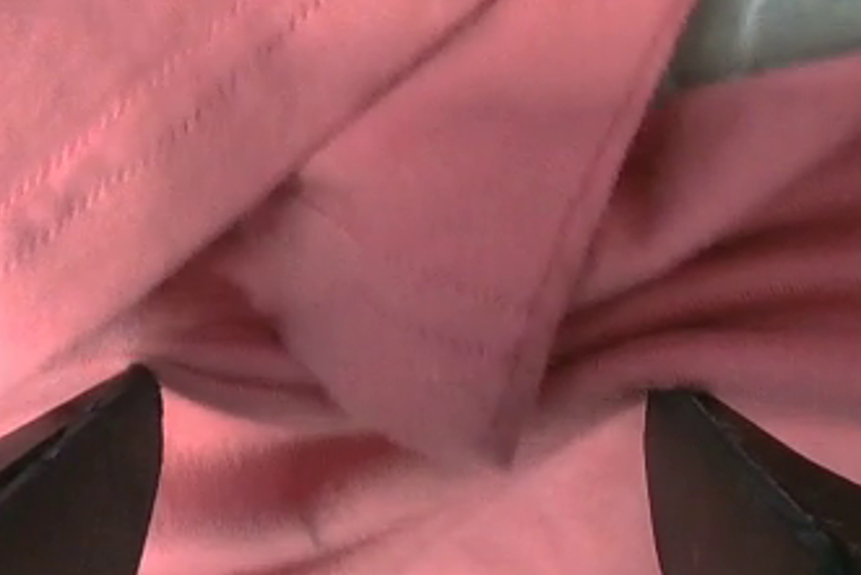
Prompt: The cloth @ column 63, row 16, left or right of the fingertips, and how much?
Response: From here, 4.4 cm to the left.

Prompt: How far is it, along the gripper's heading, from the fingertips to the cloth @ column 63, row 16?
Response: The cloth @ column 63, row 16: 3.0 cm.

